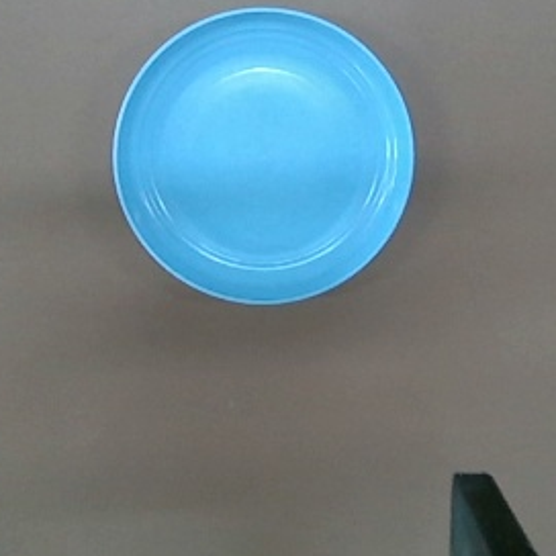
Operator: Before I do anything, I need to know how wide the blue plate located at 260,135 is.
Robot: Approximately 0.196 m
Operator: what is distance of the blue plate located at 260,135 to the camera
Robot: Approximately 0.535 m
